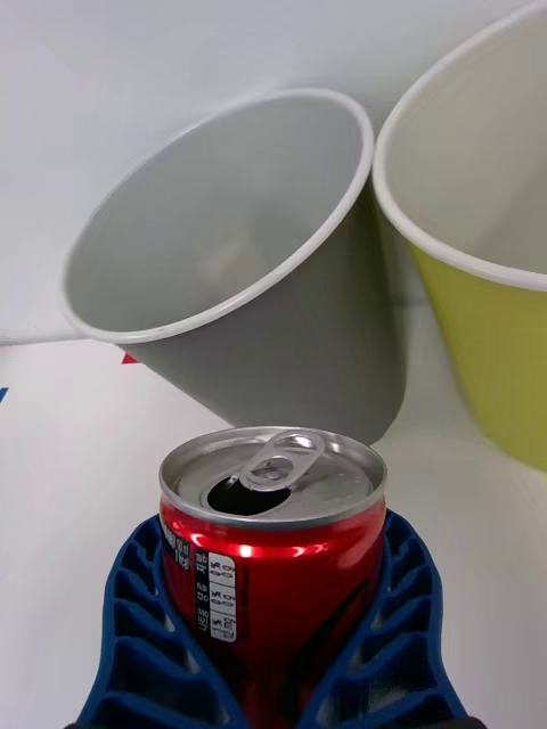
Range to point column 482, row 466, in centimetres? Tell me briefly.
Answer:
Somewhere near 33.8 cm.
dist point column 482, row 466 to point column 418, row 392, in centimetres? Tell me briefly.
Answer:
roughly 8.2 cm
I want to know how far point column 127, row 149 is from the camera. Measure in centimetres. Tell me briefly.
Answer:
36.0 cm, roughly.
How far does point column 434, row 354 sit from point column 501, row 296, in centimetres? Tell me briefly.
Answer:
Best guess: 25.3 cm.
